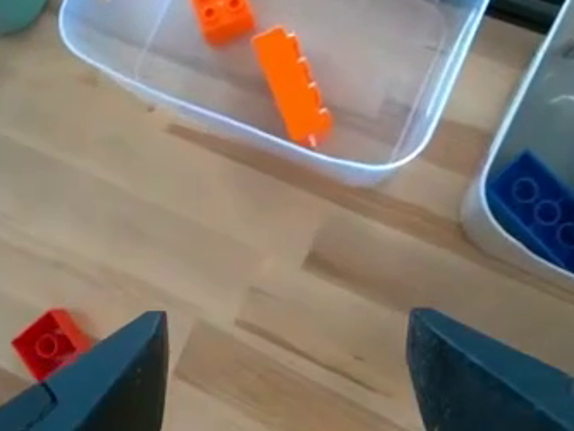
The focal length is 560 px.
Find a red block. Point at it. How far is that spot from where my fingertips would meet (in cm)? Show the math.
Where the fingertips would meet: pixel (295, 332), depth: about 10.9 cm
Red block: pixel (48, 346), depth: about 33.1 cm
Ahead = object depth - fingertip depth = 33.1 - 10.9 = 22.2 cm
Right of the fingertips: about -12.4 cm
Down from the fingertips: about 4.6 cm
Straight-line distance = sqrt(ahead^2 + right^2 + down^2) = sqrt(22.2^2 + (-12.4)^2 + 4.6^2) = 25.8 cm
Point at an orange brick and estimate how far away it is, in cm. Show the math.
Position in the image: (220, 2)
Opposite edges: (196, 17), (248, 0)
Apparent size = sqrt((248 - 196)^2 + (17 - 0)^2) = 55 px
True size: about 3.3 cm
Distance = focal length * true size / apparent size = 560 * 3.3 / 55 = 33.6 cm
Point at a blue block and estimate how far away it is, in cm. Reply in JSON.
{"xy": [537, 208], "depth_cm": 29.3}
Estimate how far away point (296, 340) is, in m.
0.328
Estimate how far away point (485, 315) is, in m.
0.315
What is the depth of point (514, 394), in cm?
7.1
